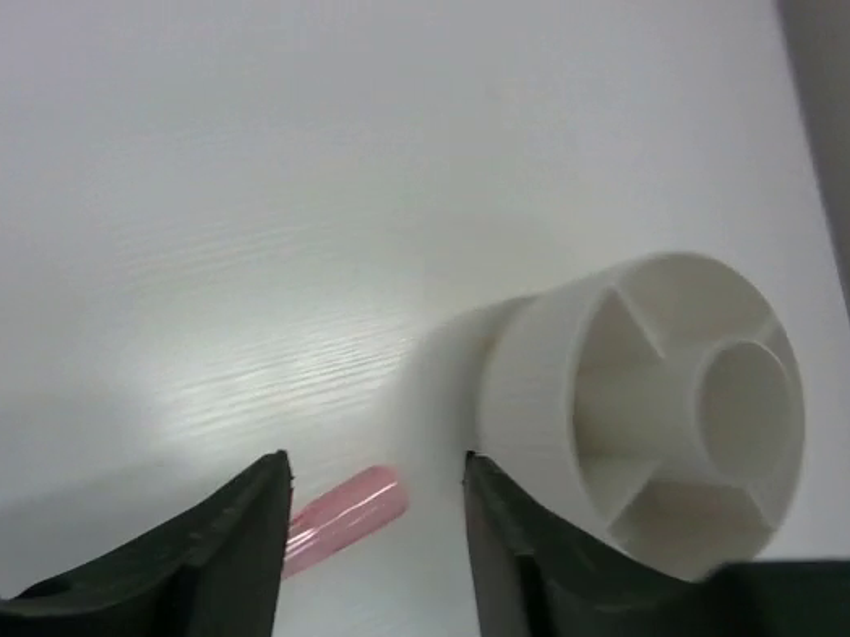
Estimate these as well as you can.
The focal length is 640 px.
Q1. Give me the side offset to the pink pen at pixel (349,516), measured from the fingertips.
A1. 1.9 cm left.

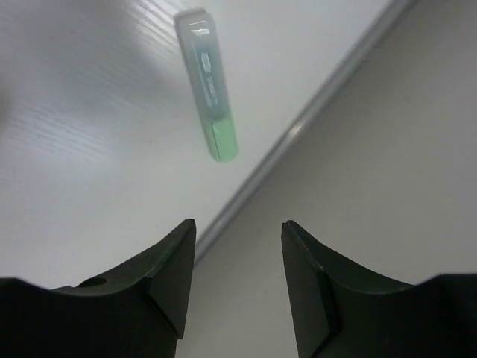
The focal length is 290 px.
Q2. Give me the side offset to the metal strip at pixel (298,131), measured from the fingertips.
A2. 6.4 cm right.

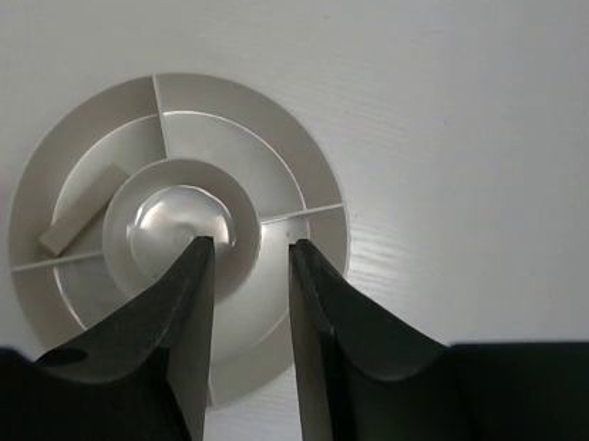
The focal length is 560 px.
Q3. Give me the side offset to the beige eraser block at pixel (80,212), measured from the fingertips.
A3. 7.8 cm left.

